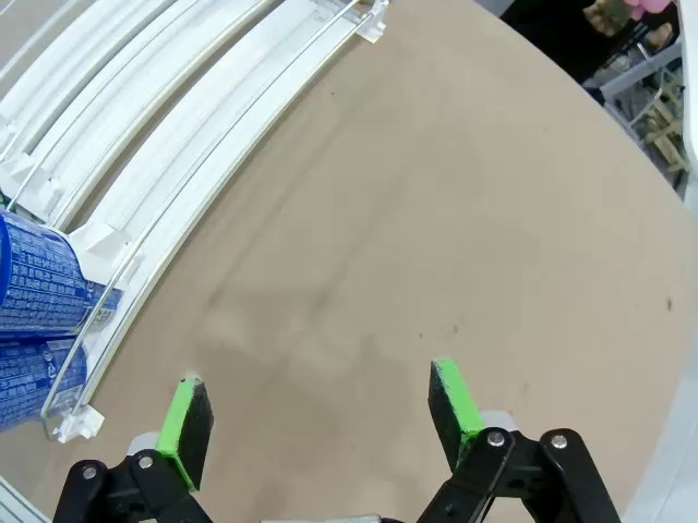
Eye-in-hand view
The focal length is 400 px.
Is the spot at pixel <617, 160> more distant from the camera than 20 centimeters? yep
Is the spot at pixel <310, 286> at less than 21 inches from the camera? yep
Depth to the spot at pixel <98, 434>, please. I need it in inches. 9.5 inches
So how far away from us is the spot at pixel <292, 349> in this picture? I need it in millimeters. 248 millimeters
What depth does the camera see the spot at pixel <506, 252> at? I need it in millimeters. 252 millimeters
